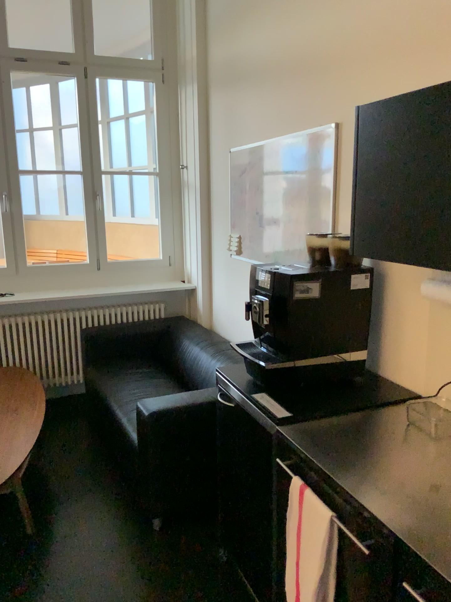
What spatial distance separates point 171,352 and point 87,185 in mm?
1527

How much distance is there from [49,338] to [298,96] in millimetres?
2677

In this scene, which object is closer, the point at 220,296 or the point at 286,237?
the point at 286,237

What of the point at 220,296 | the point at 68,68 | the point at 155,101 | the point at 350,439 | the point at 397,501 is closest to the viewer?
the point at 397,501

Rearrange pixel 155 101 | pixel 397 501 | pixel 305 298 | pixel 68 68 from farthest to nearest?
pixel 155 101
pixel 68 68
pixel 305 298
pixel 397 501

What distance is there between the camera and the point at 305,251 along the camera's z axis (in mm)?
2422

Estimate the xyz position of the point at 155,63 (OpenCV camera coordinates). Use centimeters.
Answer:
(-58, -191, 414)

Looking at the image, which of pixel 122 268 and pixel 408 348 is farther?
pixel 122 268

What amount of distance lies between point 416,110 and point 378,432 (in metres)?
0.94

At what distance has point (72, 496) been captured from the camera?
274 centimetres

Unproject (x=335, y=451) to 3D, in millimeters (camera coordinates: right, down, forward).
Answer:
(321, 453, 1439)

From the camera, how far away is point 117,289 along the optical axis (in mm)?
4020

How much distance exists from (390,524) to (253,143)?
2.27 meters

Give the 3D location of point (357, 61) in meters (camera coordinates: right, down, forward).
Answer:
(0.53, -0.93, 1.99)

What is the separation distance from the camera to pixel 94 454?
3209mm

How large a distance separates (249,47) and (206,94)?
0.72 metres

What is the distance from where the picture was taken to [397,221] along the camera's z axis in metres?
1.35

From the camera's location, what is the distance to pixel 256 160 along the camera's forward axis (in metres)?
2.90

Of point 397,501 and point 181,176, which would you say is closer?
point 397,501

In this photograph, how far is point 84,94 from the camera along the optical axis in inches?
154

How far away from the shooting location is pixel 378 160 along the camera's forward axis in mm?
1412

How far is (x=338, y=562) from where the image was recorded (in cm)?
128

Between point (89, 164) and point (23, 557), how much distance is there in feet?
9.26
